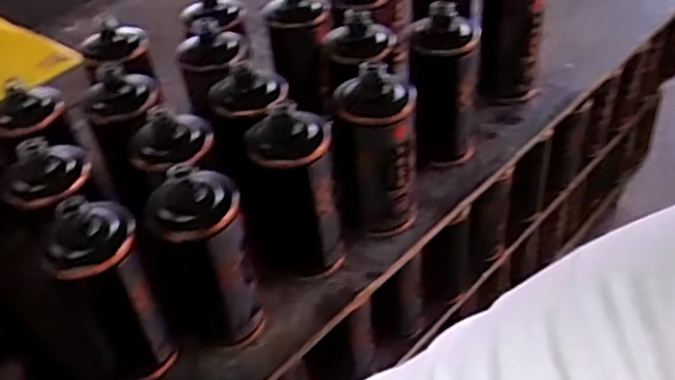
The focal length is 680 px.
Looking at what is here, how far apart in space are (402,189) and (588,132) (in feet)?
1.54

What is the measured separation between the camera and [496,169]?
2.778 feet

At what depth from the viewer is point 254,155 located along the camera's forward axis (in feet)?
2.10

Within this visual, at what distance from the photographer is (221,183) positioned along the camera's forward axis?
602 mm

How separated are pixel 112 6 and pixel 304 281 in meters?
1.44

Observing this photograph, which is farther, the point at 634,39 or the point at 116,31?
the point at 634,39

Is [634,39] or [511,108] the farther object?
[634,39]

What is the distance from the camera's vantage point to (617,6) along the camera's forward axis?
1.09 metres

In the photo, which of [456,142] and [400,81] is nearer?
[400,81]

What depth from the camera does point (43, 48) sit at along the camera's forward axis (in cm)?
127.4

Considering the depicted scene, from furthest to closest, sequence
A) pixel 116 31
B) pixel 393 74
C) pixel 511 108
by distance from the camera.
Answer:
pixel 511 108, pixel 116 31, pixel 393 74

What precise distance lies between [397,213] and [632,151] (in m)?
0.82

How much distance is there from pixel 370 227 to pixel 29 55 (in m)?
0.88

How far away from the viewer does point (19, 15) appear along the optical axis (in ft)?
7.84

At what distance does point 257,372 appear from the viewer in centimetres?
64.4

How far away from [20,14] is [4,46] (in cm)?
121.4

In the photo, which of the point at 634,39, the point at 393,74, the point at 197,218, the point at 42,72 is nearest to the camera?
the point at 197,218

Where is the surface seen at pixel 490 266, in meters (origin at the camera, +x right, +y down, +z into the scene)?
(0.222, 0.111, 0.993)

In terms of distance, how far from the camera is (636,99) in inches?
46.40

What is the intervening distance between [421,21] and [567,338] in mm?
609

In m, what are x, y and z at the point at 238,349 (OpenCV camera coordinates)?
(-0.097, 0.155, 0.657)

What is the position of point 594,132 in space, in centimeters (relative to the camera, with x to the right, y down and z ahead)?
(40.7, -9.1, 108.5)

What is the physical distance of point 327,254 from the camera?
28.69 inches
